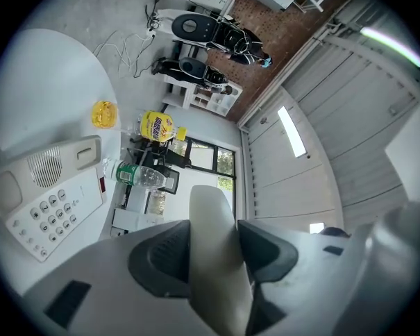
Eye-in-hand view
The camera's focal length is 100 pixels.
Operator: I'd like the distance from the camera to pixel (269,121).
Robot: roughly 2.55 metres
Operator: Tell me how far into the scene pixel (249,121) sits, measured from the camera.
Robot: roughly 3.58 metres
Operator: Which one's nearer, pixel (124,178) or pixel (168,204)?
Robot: pixel (124,178)
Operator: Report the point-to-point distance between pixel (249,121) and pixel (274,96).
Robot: roughly 1.27 metres
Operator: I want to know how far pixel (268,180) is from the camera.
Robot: roughly 2.24 metres
